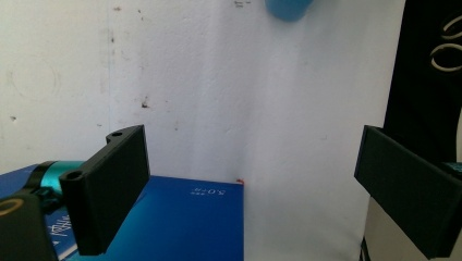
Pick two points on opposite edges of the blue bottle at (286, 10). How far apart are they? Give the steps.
Physical span ≈ 3.5 cm
Endpoints: (269, 10), (305, 10)
Span in the image = 305 - 269 = 36 px
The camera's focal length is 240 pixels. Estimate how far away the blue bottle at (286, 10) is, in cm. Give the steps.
Depth = focal length · physical span / span in the image = 240 · 3.5 / 36 = 23.3 cm
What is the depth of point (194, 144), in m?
0.258
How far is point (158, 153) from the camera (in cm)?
26.2
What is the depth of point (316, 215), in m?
0.263
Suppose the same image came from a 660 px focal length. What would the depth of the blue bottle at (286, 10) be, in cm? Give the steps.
Depth = focal length · physical span / span in the image = 660 · 3.5 / 36 = 64.2 cm
